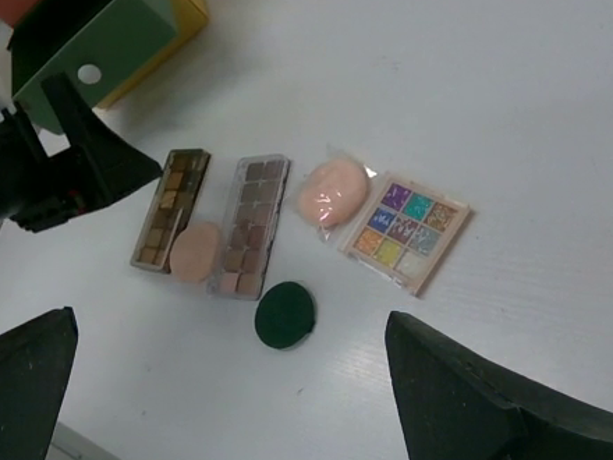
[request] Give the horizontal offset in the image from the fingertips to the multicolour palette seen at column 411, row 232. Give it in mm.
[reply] Right 117 mm
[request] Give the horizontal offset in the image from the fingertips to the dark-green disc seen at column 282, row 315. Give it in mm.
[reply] Right 30 mm
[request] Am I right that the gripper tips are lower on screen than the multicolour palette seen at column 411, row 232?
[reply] Yes
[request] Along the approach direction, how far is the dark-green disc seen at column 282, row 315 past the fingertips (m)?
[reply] Approximately 0.152 m
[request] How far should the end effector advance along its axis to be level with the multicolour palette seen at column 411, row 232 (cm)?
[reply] Approximately 17.6 cm
